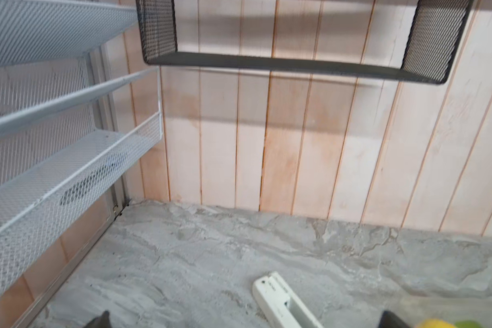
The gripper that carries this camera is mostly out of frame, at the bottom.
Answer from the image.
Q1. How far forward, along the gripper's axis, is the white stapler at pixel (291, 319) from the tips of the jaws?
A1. 13.5 centimetres.

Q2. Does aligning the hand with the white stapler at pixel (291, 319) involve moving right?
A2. Yep.

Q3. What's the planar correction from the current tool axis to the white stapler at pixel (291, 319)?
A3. 5.3 centimetres right and 18.4 centimetres down.

